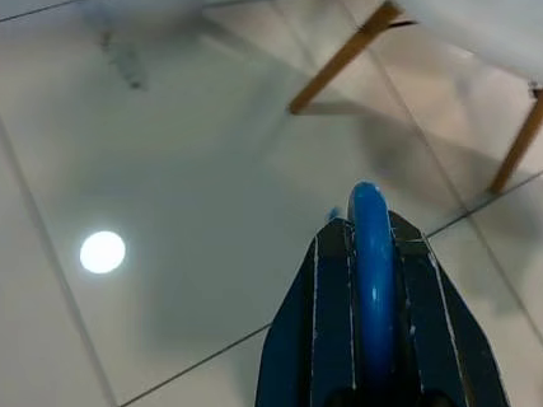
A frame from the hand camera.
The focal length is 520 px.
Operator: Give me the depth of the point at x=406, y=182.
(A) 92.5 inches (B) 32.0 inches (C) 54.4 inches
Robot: B
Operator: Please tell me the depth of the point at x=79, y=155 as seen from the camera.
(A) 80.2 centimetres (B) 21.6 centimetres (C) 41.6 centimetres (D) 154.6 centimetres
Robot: A
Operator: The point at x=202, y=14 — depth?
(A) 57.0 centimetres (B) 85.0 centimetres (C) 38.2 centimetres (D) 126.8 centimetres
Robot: B
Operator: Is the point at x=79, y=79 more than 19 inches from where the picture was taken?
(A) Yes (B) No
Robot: A
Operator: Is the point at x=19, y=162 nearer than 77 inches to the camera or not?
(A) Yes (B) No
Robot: A
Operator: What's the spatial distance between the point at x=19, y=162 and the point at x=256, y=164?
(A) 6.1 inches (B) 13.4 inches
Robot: B
